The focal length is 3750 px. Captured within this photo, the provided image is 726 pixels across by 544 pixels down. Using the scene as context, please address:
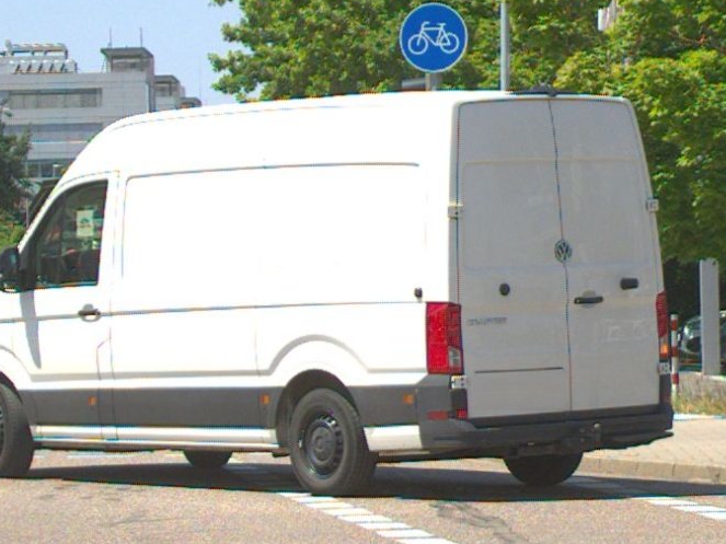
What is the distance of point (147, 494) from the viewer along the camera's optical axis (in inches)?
948

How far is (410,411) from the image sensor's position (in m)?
23.0

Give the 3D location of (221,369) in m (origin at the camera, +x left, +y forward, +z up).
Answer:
(0.92, 24.57, -0.64)

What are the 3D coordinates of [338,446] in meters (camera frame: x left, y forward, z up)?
(0.15, 23.73, -1.10)

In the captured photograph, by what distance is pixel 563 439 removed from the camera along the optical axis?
22535 mm

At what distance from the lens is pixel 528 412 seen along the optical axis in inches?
878

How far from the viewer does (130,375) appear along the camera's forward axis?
83.0 feet

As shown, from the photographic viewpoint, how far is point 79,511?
22.0 metres

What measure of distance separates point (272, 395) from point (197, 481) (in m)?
1.77

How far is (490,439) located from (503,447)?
0.30 ft

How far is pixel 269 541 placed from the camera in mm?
19528

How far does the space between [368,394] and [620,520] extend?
3.17 meters

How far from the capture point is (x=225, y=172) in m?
24.7

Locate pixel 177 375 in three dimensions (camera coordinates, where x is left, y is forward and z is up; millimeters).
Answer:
(1229, 24884, -685)

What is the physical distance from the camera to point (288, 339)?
23.9 meters
